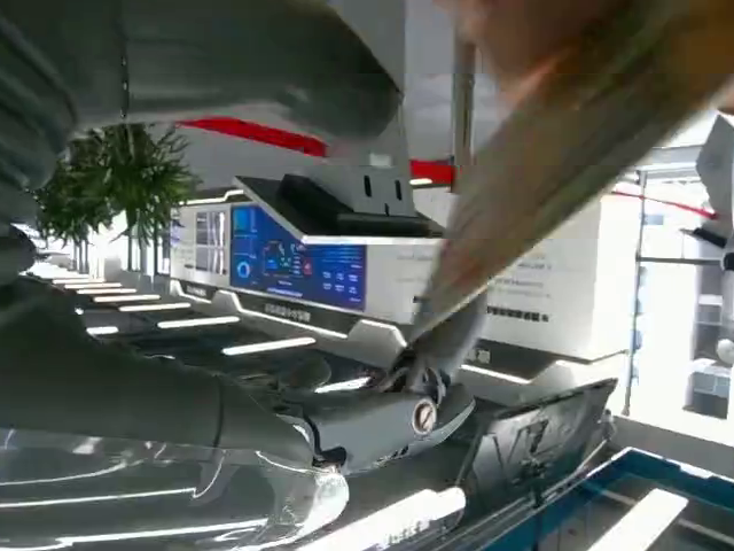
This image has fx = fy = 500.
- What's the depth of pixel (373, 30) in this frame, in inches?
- 44.4 inches
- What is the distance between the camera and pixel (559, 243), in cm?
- 517.9 centimetres
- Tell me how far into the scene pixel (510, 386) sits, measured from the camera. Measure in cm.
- 550.8 centimetres
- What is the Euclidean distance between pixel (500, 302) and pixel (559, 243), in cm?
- 92.7 centimetres
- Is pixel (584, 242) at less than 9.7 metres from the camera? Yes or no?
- yes
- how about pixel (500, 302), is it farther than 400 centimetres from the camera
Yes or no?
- yes
